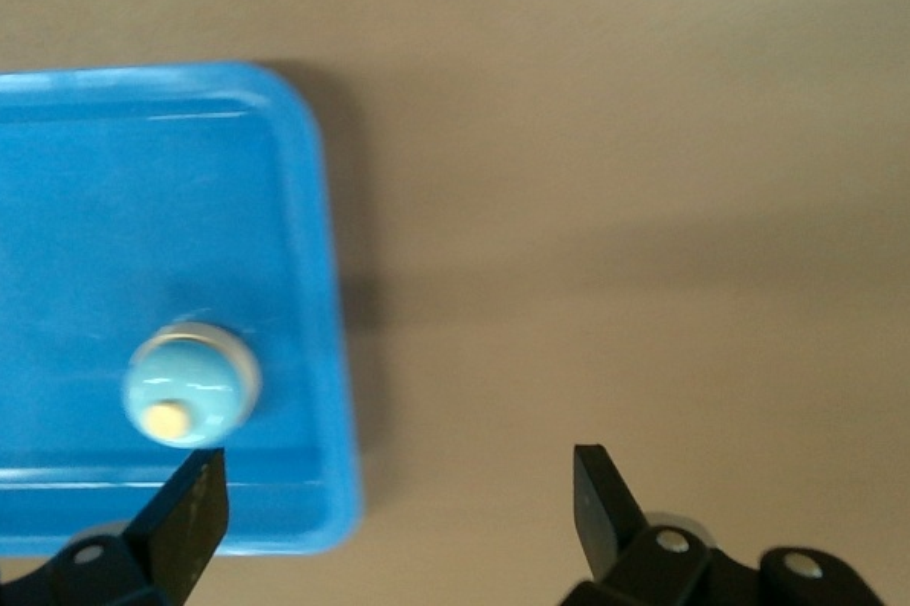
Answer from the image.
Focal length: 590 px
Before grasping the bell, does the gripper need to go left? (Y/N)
Y
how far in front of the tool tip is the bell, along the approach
12 centimeters
